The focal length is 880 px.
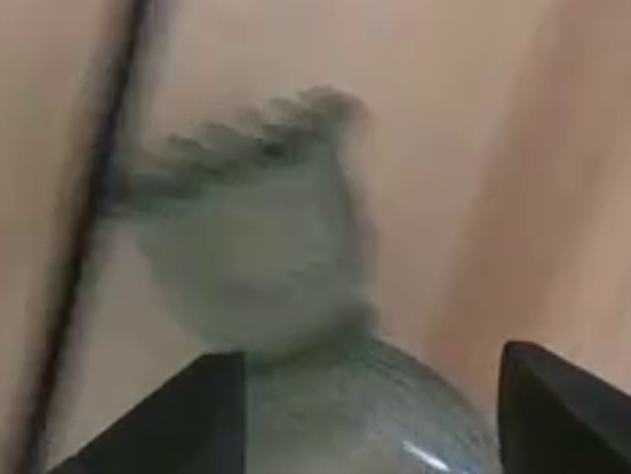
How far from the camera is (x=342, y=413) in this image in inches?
6.14

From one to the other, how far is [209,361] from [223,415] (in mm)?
14

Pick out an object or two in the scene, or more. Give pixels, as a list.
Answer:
- greenish glass holder (250,239)

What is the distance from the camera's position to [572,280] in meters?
0.185

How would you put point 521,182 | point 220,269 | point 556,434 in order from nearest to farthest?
point 556,434, point 220,269, point 521,182

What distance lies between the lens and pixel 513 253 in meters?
0.175

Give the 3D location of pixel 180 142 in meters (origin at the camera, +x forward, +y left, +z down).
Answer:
(0.137, 0.021, -0.015)

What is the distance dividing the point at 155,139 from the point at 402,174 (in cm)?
4.6

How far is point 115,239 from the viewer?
0.135 meters

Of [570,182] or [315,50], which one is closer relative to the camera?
[315,50]

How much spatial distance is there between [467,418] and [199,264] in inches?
2.67

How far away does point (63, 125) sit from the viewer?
128mm

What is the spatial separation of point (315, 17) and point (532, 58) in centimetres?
4.6

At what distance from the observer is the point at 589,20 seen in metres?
0.168

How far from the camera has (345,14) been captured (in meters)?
0.144

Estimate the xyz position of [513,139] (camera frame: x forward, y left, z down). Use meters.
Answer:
(0.167, -0.037, -0.019)

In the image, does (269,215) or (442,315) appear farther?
(442,315)

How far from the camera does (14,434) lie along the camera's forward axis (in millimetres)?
138
